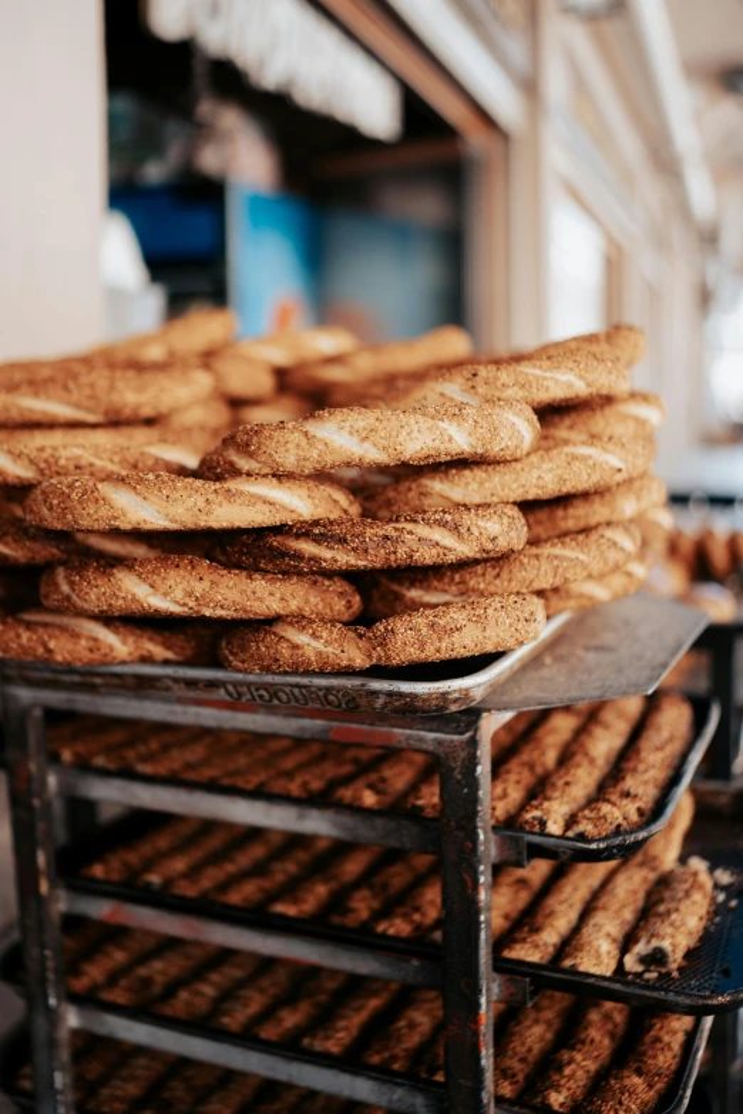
Q: At what distance from the camera does the sesame bread ring at (376, 440) appear?
(a) 24.8 in (b) 37.2 in (c) 11.1 in (d) 16.6 in
A: a
Q: Could you work out the distance between the crispy baked stick at (624, 901) and the sesame bread ring at (376, 440)?
(a) 7.1 in (b) 11.8 in
A: b
Q: How much length does the sesame bread ring at (376, 440) have?
(a) 3.0 in (b) 6.2 in
A: b
